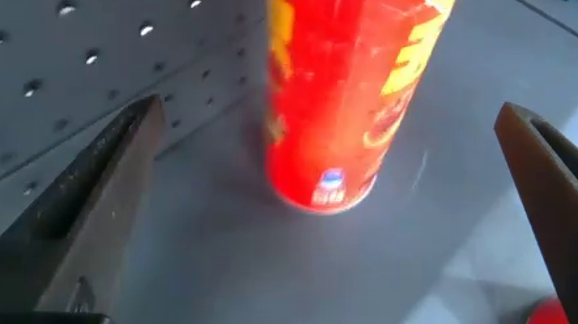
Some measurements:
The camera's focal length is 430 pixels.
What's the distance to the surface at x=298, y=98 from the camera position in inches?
Looks like 6.3 inches.
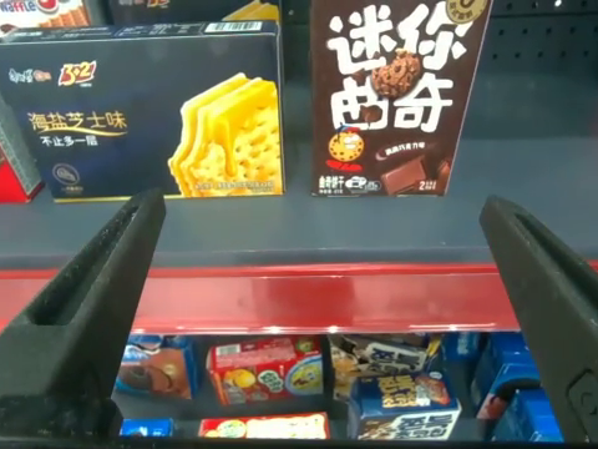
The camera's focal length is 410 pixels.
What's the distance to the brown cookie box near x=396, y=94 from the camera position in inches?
Looks like 9.1 inches.
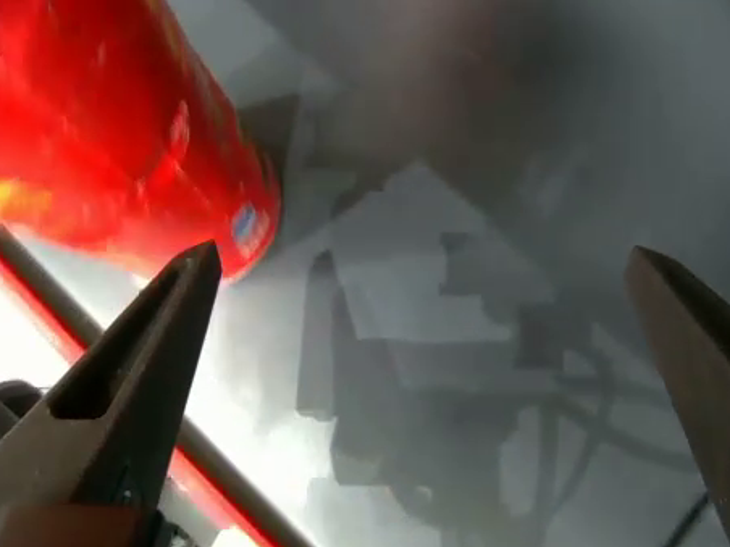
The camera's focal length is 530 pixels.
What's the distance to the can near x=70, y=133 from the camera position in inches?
Looks like 3.7 inches.
